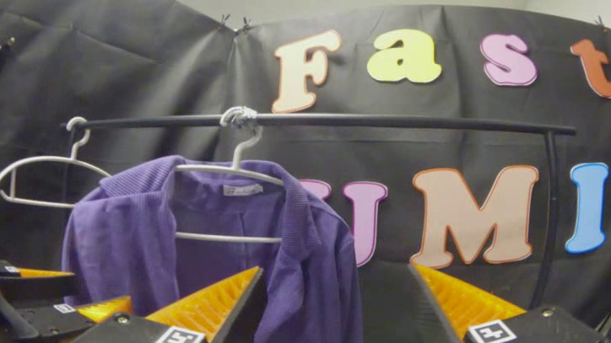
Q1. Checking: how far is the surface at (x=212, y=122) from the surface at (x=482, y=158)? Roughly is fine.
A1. 64 cm.

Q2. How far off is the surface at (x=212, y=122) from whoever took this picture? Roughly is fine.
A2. 36 cm.

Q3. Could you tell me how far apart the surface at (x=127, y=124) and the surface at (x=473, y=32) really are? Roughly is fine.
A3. 104 cm.

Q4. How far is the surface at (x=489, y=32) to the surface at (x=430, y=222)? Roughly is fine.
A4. 77 cm.

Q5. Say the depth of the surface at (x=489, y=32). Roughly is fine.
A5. 65 cm.

